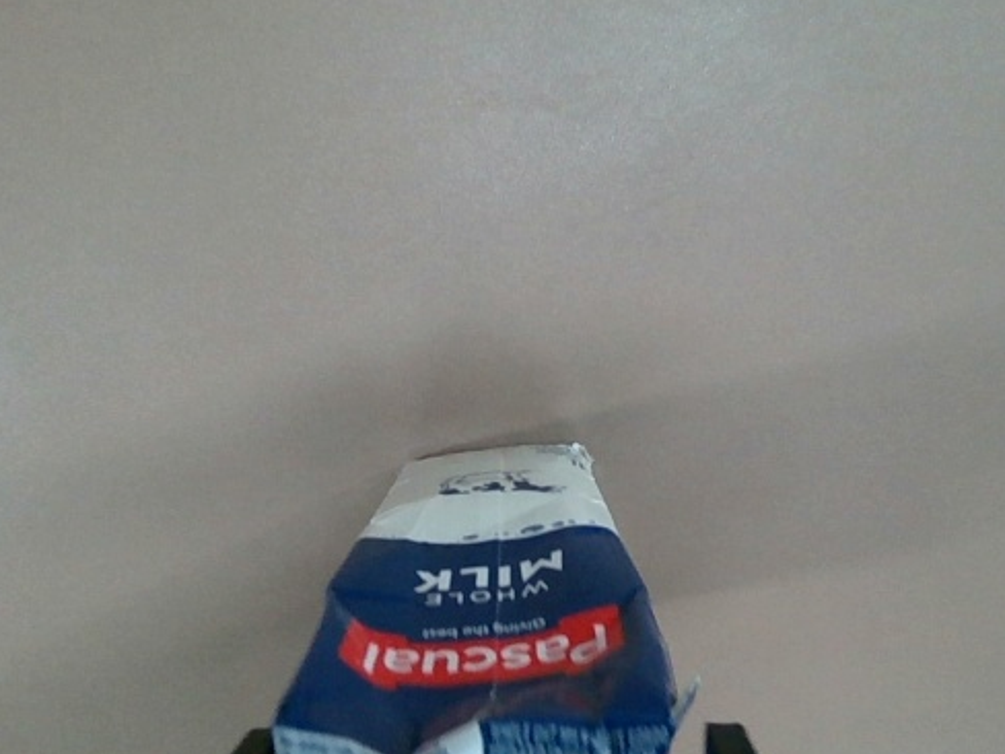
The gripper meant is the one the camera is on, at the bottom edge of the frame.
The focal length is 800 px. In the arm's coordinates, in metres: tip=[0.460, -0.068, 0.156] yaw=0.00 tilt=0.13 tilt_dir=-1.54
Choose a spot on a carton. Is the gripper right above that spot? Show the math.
Carton: pixel (482, 701)
Where the gripper would land: (498, 746)
Error right in the picture: about 0.000 m
Error up in the picture: about 0.025 m
Picture right, in the arm's axes = (cos(yaw), sin(yaw)) = (cos(0.00), sin(0.00)) = (1.000, 0.000)
Picture up, in the arm's axes = (-sin(yaw), cos(yaw)) = (0.000, 1.000)
Move = error right * picture right + error up * picture up = 0.000 * (1.000, 0.000) + 0.025 * (0.000, 1.000) = (0.000, 0.025) m
Goal = tip + move = (0.460, -0.068) + (0.000, 0.025) = (0.460, -0.043) m
Length of the move = sqrt(0.000^2 + 0.025^2) = 0.025 m
Lined up (within 0.02 m)? 0.025 >= 0.02, so no
